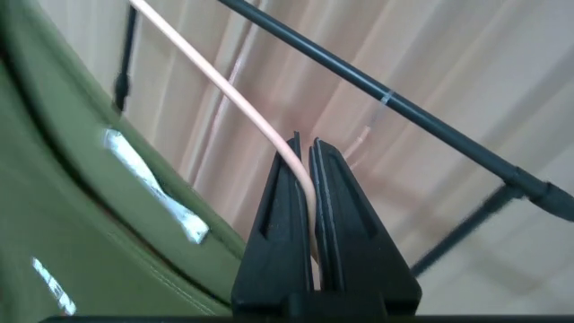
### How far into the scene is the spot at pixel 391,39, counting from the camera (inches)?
22.8 in

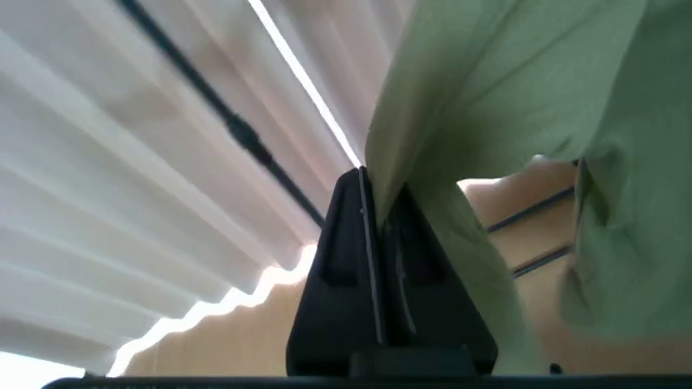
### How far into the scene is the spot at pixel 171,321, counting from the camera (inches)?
52.3 in

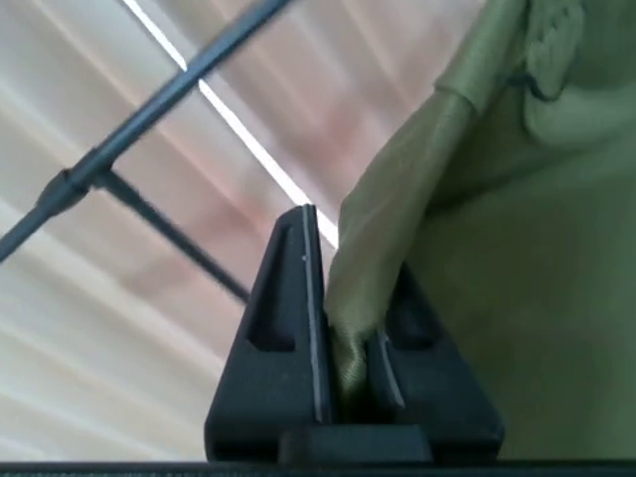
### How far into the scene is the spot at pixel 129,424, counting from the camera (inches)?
41.3 in

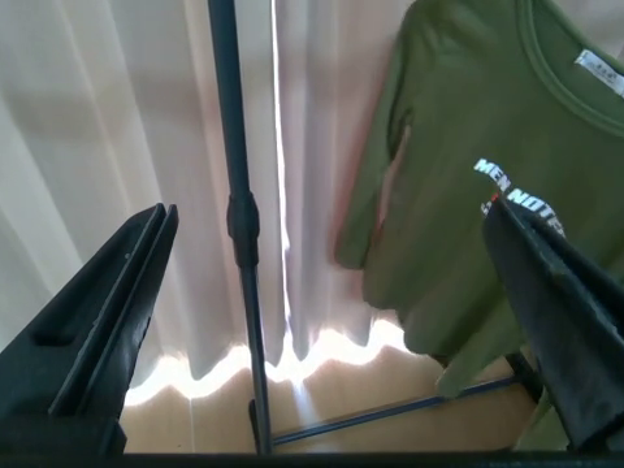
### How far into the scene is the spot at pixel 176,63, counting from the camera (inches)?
23.3 in

